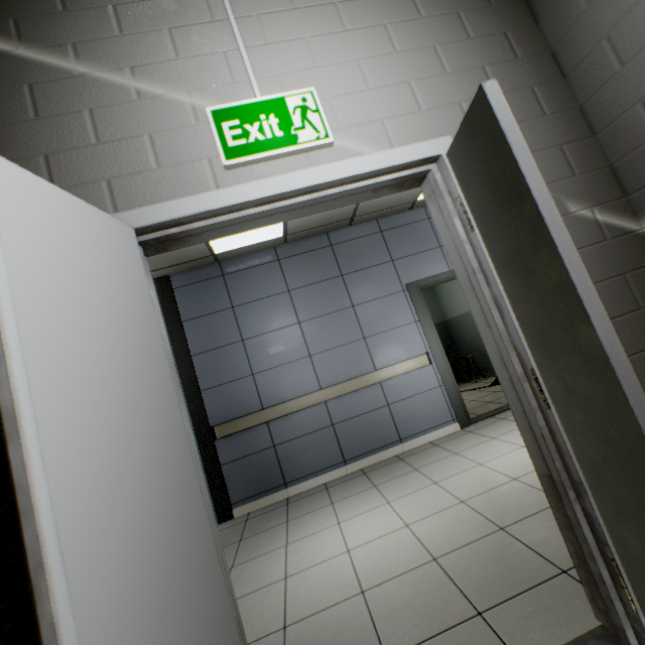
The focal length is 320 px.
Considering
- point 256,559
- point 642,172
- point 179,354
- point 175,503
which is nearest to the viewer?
point 175,503

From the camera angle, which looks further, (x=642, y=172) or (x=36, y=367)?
(x=642, y=172)

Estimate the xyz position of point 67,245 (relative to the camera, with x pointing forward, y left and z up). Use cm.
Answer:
(88, 69, 21)

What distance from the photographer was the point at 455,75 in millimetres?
1548

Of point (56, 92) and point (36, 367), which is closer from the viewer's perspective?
point (36, 367)

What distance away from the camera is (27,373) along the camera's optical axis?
66 cm

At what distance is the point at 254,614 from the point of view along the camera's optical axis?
212cm

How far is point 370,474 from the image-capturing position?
3.93 metres

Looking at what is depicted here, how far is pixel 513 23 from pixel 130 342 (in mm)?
2320

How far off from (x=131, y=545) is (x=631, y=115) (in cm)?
238

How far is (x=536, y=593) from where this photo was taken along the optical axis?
159cm

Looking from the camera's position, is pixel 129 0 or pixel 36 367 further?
pixel 129 0

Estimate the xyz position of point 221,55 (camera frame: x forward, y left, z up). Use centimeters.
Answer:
(144, 45, 119)

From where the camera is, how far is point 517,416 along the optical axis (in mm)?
1471

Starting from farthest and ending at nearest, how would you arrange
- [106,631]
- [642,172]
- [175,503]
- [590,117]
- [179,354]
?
[179,354]
[590,117]
[642,172]
[175,503]
[106,631]

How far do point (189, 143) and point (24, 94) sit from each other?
684 mm

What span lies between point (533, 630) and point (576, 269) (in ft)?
5.19

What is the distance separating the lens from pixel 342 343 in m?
4.56

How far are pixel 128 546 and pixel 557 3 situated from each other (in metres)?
2.71

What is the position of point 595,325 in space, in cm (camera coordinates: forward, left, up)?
(94, -80, -1)

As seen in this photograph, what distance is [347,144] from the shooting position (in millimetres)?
1419

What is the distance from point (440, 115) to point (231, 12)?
1062mm

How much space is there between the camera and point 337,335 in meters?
4.57
